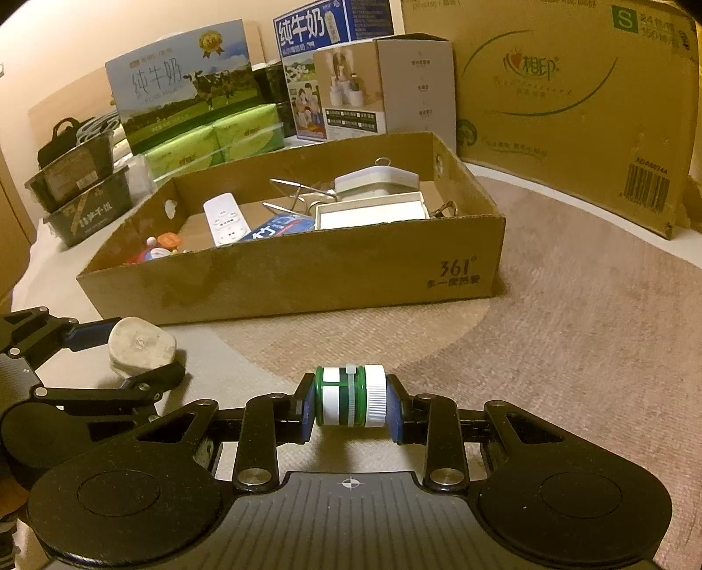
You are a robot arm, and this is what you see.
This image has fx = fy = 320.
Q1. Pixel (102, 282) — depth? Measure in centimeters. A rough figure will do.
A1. Its depth is about 21 cm.

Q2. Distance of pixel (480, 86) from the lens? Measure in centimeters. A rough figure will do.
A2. Looks like 33 cm.

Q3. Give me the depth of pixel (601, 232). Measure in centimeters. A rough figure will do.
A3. About 26 cm.

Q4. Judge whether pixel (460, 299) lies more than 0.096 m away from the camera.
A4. yes

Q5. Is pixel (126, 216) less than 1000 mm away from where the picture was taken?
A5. yes

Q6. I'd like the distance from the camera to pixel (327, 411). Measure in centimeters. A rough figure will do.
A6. Close to 12 cm.

